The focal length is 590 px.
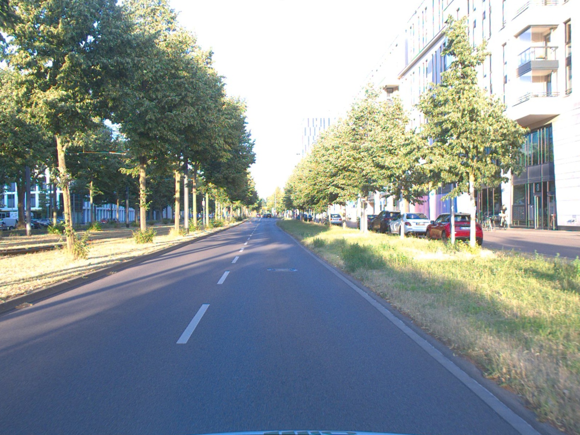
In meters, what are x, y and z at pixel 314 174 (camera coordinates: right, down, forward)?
(2.32, -3.90, 55.94)

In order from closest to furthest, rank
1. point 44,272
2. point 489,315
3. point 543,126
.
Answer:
point 489,315 → point 44,272 → point 543,126

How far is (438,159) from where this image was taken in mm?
17180

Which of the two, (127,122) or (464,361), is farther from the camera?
(127,122)

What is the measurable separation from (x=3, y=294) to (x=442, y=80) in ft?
44.4

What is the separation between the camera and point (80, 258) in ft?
56.5

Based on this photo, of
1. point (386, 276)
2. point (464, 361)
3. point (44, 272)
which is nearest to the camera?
point (464, 361)

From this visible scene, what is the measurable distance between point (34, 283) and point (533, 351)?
9329mm

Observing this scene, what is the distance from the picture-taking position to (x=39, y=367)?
19.2 feet

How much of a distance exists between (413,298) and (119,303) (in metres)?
5.07

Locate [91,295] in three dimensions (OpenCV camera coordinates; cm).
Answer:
(-384, 143, 1127)

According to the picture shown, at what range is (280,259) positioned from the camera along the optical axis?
2058cm

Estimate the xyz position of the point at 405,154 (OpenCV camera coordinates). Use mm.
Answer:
(3738, -1948, 19081)

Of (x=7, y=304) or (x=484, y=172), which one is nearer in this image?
(x=7, y=304)

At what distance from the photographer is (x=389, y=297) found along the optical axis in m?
10.4

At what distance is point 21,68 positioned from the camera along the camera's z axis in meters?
15.8

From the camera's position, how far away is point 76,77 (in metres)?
16.6

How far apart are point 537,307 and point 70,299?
7.89 meters

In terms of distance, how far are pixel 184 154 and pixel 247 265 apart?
58.1 feet

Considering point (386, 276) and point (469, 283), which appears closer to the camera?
point (469, 283)

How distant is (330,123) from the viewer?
4738cm

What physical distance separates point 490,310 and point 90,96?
49.2 ft

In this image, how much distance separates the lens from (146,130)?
24306mm
